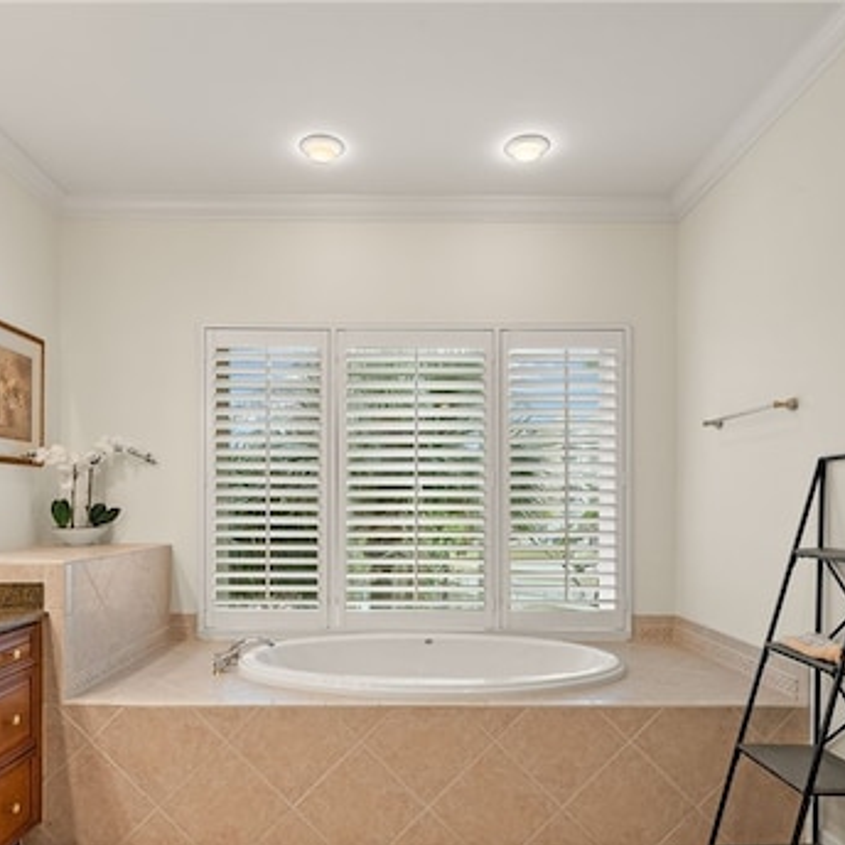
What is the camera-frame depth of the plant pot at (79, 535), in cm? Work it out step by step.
Edges: (53, 534), (112, 530)
Actual size across the line of sight ≈ 28.0 cm
Size in pixels = sqrt((112 - 53)^2 + (534 - 530)^2) = 59 px
Focal length ≈ 740 px
Depth = focal length * actual size / size in pixels = 740 * 28.0 / 59 = 351.2 cm
